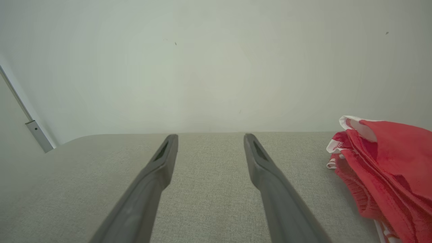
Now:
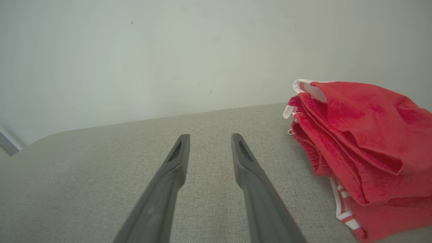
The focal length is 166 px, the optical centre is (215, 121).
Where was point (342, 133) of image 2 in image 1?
[393, 176]
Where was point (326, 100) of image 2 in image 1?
[375, 139]
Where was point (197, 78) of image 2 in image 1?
[228, 98]
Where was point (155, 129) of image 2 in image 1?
[187, 144]
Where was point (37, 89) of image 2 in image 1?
[79, 92]
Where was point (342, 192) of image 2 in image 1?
[389, 238]
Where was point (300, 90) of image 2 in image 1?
[347, 126]
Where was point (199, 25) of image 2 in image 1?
[237, 50]
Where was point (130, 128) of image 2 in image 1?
[162, 140]
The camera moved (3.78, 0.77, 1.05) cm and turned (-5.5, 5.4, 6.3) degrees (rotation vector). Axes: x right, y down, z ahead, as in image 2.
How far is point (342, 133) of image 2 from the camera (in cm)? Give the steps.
Match in image 1: (393, 176)
Lens distortion: too large to triangulate
Estimated depth ~ 16.6 cm
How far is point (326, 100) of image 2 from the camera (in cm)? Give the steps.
Match in image 1: (375, 139)
Lens distortion: too large to triangulate
Estimated depth ~ 18.7 cm
